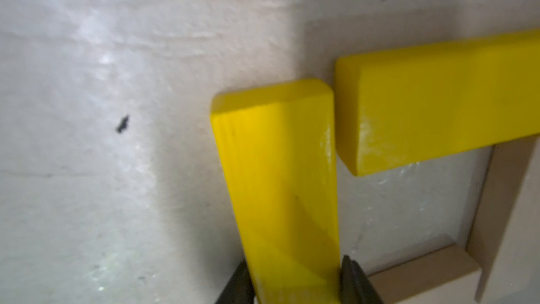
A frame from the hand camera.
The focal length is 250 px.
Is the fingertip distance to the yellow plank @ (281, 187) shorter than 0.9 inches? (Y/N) N
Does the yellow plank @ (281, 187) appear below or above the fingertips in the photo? above
